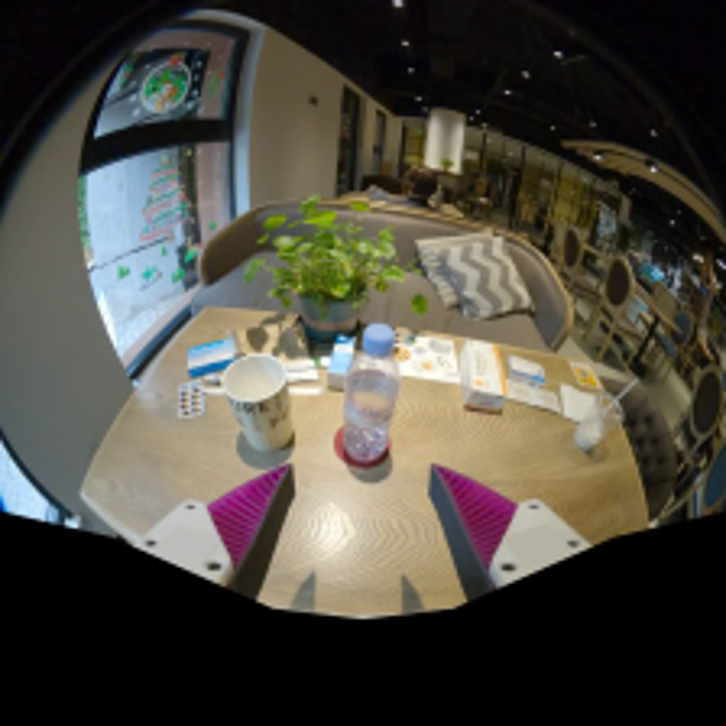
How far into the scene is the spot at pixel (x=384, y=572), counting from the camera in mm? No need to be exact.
284

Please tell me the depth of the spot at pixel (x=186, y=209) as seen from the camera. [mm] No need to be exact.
1125

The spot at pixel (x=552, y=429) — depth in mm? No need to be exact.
476

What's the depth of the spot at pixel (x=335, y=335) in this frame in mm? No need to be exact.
603

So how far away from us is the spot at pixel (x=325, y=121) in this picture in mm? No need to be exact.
2146

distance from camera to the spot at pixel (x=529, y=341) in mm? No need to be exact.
1107

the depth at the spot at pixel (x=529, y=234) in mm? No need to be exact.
4723

